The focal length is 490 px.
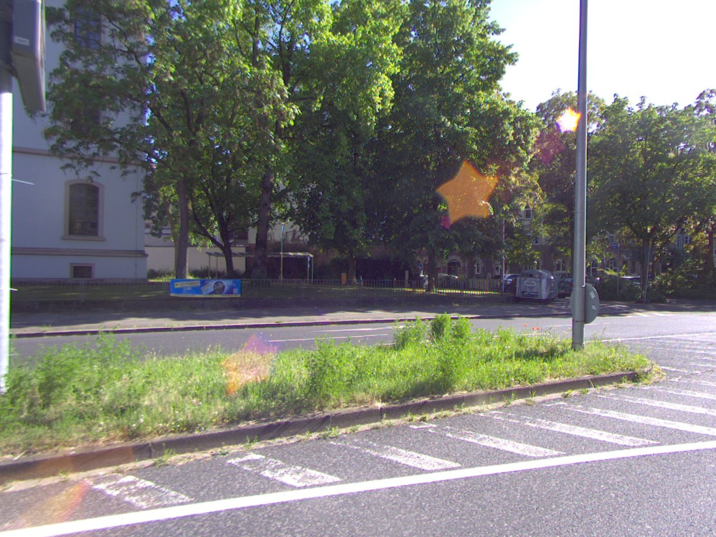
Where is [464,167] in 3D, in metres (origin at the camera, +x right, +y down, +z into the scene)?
(5.05, -4.60, 23.12)

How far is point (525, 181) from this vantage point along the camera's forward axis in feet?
92.0

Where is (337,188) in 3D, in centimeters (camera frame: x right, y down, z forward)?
(-106, -410, 2637)

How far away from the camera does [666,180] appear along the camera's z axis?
2554cm

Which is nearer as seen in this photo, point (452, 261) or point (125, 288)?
point (125, 288)

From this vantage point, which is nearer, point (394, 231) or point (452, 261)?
point (394, 231)

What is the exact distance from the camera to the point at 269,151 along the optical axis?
18.4 meters

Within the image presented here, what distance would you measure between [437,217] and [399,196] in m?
3.10

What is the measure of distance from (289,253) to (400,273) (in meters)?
10.9

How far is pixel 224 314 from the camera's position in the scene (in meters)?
16.0

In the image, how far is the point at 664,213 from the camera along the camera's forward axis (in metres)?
30.4

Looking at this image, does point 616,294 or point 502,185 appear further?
point 616,294

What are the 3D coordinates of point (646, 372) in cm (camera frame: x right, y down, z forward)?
(403, 139, 669)

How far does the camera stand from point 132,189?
2009 centimetres

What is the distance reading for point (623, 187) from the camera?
94.5ft

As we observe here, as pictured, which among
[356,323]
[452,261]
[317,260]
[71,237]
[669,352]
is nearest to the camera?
[669,352]

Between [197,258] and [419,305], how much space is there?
3277 cm

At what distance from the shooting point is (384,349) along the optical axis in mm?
7134

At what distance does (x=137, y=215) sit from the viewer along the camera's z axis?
75.9ft

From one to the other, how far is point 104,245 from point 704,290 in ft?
121

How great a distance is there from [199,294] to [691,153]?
25.6 m

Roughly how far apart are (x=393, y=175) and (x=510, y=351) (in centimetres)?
1901

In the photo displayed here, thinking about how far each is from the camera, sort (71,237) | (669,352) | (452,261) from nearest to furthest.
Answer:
(669,352) → (71,237) → (452,261)
